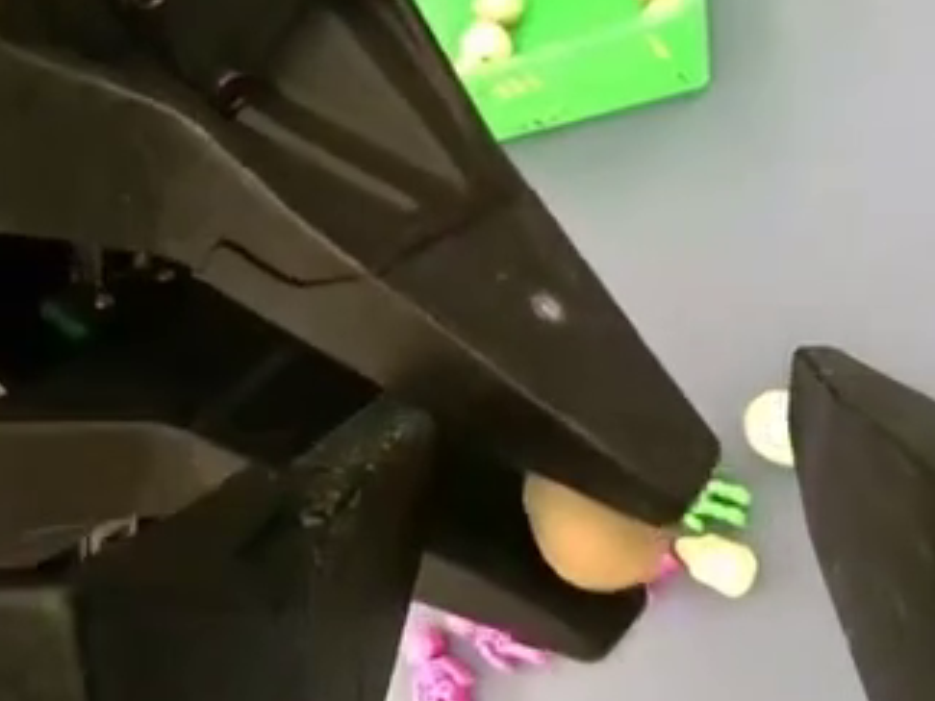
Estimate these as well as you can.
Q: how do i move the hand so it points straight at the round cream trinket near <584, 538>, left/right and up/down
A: left: 3 millimetres, down: 2 millimetres
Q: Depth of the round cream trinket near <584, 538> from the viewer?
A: 89 millimetres
